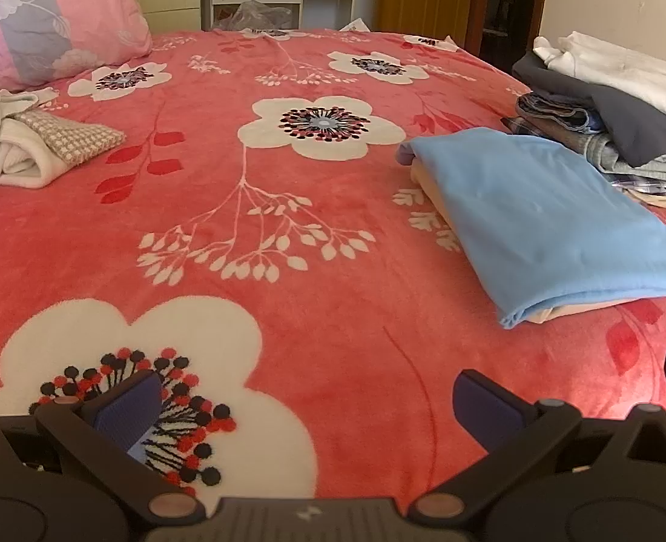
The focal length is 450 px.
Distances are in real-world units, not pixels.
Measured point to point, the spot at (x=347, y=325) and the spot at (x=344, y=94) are 55.8 cm apart.
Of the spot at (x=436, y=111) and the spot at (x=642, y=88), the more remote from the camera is the spot at (x=436, y=111).
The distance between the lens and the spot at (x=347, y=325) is 32.4 cm.
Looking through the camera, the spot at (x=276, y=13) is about 192.8 cm away.
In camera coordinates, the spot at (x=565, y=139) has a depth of 53.9 cm.
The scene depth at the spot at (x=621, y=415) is 28.3 cm.
